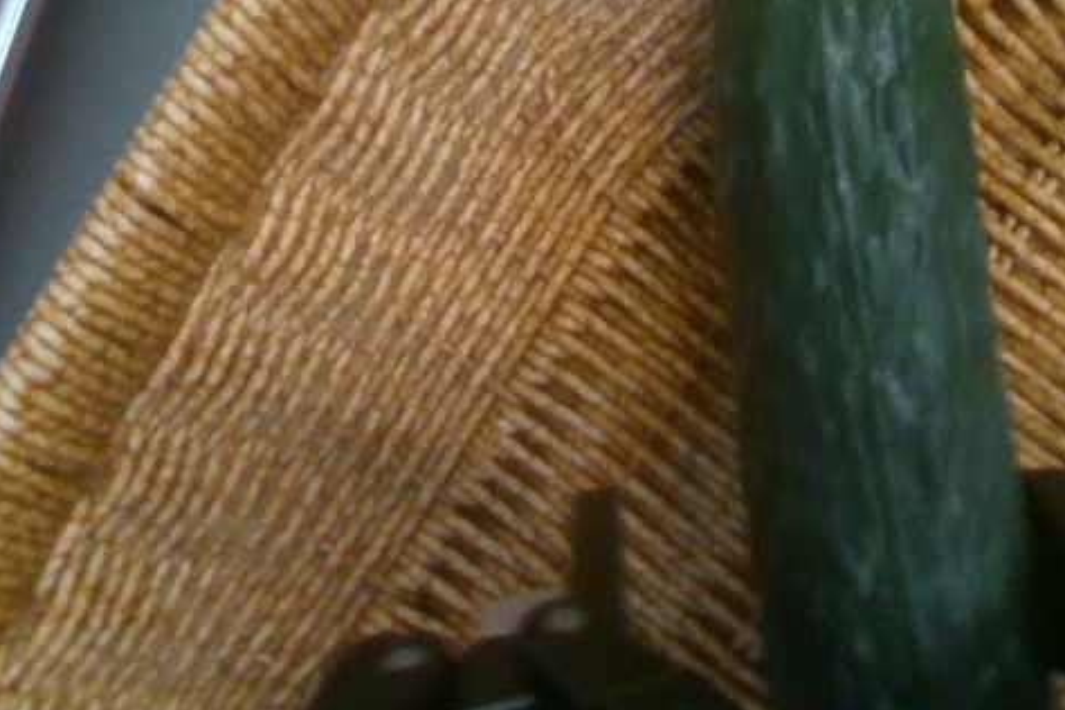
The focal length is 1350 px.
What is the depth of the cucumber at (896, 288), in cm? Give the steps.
Actual span ≈ 3.7 cm
Opposite edges: (734, 312), (987, 276)
Apparent span = √((987 − 734)² + (312 − 276)²) = 256 px
Distance from the camera = focal length × actual span ÷ apparent span = 1350 × 3.7 ÷ 256 = 19.5 cm
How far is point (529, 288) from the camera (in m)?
0.233
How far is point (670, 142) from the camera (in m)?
0.234
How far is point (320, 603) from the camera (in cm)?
23.7
